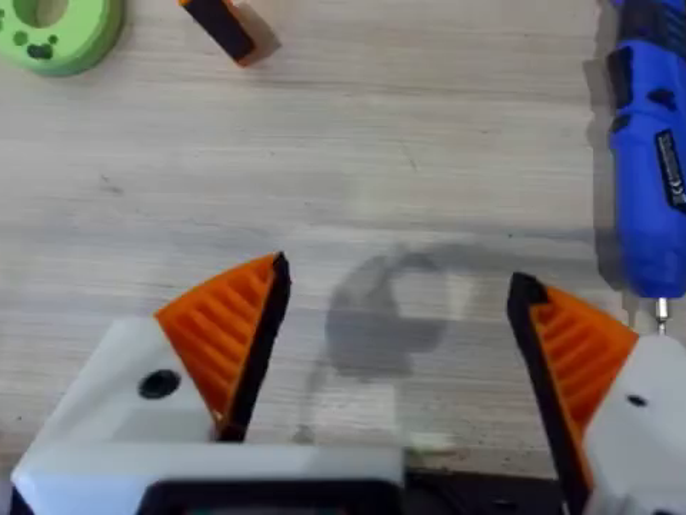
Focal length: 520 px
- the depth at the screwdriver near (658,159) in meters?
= 0.279
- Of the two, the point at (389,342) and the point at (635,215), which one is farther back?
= point at (389,342)
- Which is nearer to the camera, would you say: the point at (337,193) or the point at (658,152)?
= point at (658,152)
